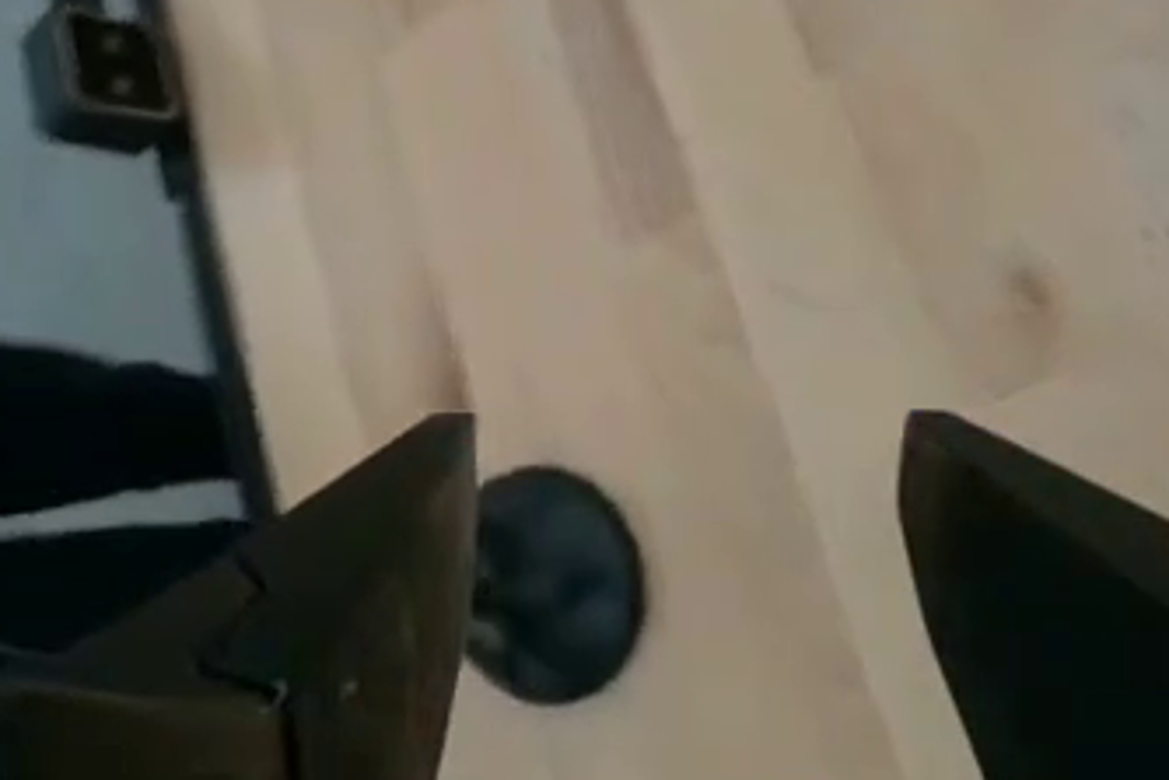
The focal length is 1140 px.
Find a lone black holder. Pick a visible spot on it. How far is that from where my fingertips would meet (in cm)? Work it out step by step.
Where the fingertips would meet: at (684, 457), depth ≈ 10.9 cm
Lone black holder: at (561, 578), depth ≈ 32.2 cm
Forward = object depth − fingertip depth = 32.2 − 10.9 = 21.3 cm
Right of the fingertips ≈ -1.4 cm
Down from the fingertips ≈ 7.1 cm
Total distance = √(forward² + right² + down²) = √(21.3² + (-1.4)² + 7.1²) = 22.5 cm
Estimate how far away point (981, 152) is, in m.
0.283
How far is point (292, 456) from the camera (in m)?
0.399
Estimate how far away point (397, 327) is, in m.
0.379
